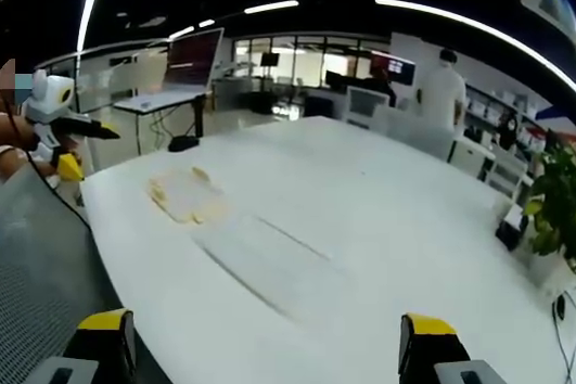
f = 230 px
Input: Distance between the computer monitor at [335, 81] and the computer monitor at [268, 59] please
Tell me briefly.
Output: Estimated: 1488 millimeters.
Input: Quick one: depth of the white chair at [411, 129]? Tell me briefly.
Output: Approximately 915 millimeters.
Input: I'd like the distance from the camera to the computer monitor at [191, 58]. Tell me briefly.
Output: Looks like 684 millimeters.
